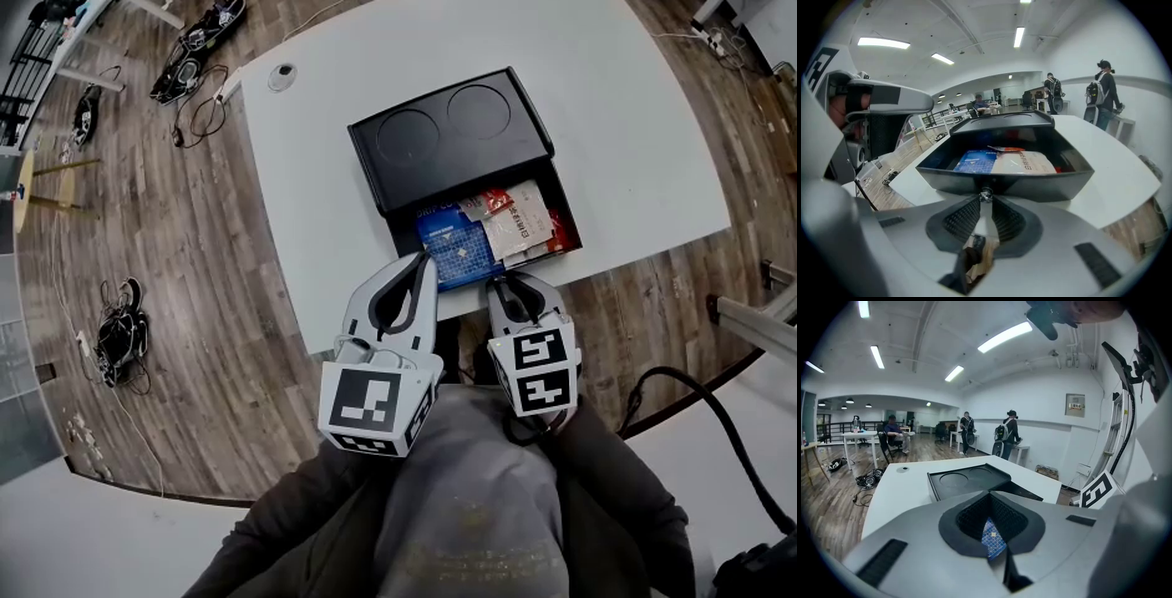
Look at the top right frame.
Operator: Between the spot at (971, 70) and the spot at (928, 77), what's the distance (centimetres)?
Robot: About 237.8 cm, straight-line.
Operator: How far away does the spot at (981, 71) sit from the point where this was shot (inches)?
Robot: Maybe 125.9 in.
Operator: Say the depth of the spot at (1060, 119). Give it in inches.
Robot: Its depth is about 14.7 in.
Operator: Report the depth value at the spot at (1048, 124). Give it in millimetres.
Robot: About 148 mm from the camera.
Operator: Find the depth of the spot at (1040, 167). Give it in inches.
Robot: Depth: 5.0 in.
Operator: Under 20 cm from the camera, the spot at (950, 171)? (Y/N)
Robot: Y
